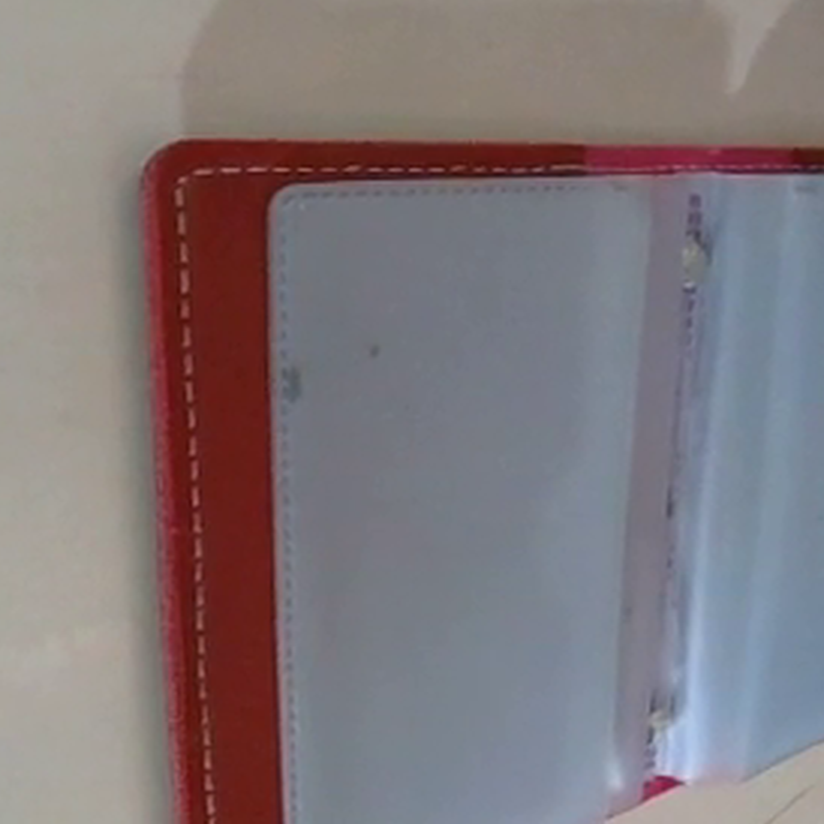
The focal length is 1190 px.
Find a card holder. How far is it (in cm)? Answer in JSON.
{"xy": [572, 461], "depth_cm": 15.7}
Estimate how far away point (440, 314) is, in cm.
14.0
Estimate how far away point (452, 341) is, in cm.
14.2
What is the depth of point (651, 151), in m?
0.161
